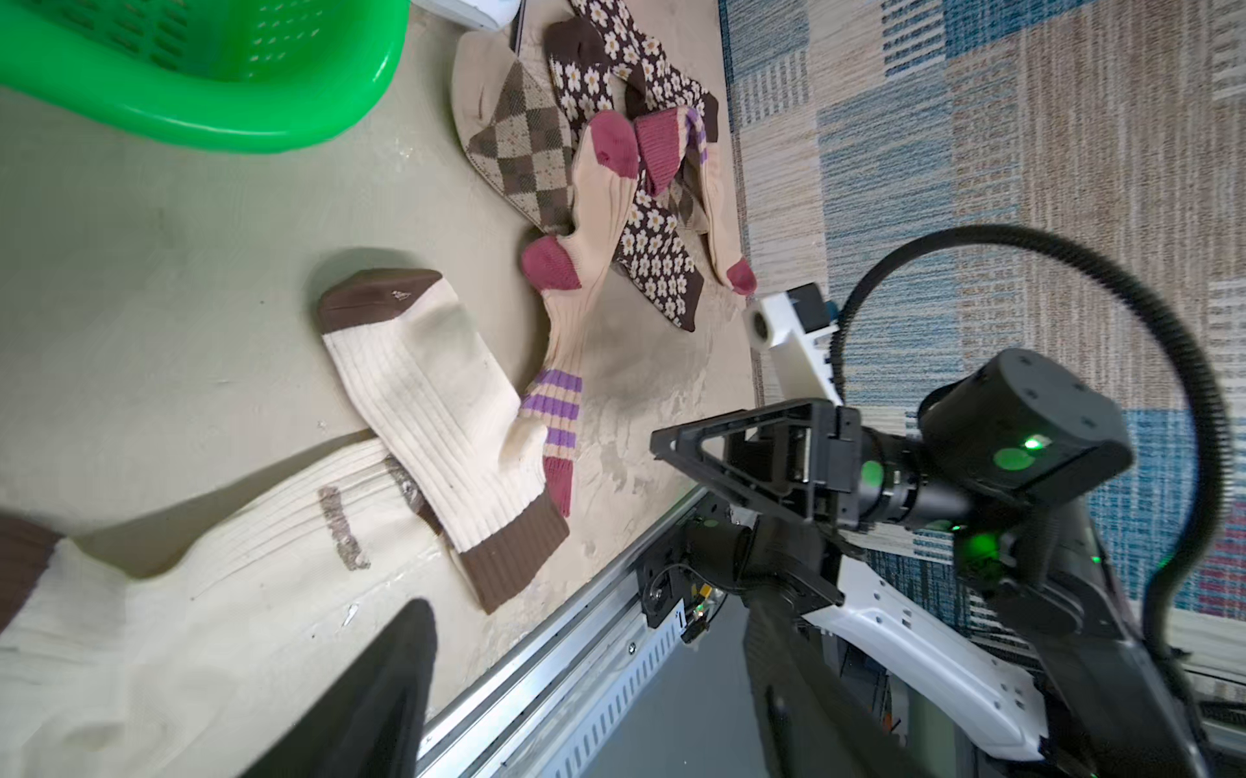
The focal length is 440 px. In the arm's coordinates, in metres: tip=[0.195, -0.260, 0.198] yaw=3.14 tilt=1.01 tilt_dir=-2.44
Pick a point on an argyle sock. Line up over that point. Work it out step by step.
Argyle sock: at (508, 117)
Spot straight below the gripper: (312, 518)
Gap right in the image ~ 0.094 m
Gap up in the image ~ 0.235 m
Image right, in the arm's axes = (cos(yaw), sin(yaw)) = (cos(3.14), sin(3.14)) = (-1.000, 0.002)
Image up, in the arm's axes = (-sin(yaw), cos(yaw)) = (-0.002, -1.000)
Move = gap right * image right + gap up * image up = 0.094 * (-1.000, 0.002) + 0.235 * (-0.002, -1.000) = (-0.094, -0.235) m
New position = tip + move = (0.195, -0.260) + (-0.094, -0.235) = (0.101, -0.495) m
Distance to move = sqrt((-0.094)**2 + (-0.235)**2) = 0.253 m
Lined up before moving (within 0.02 m)? 0.253 >= 0.02, so no
